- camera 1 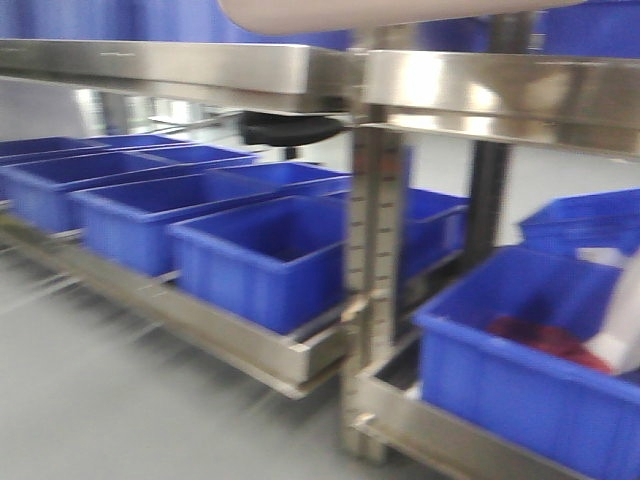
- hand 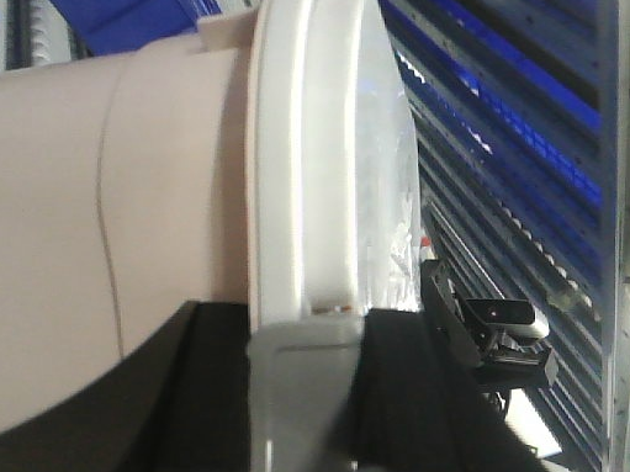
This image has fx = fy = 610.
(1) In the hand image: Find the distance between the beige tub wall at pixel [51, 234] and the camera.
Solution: 13.4 cm
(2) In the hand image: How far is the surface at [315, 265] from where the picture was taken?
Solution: 10.9 cm
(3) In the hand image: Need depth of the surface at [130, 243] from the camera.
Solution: 13.0 cm
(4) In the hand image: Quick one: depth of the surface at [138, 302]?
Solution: 13.1 cm
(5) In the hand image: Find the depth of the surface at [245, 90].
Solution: 12.7 cm
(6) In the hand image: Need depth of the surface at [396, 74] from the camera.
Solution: 18.3 cm
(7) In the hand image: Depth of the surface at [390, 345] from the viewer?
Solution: 10.1 cm
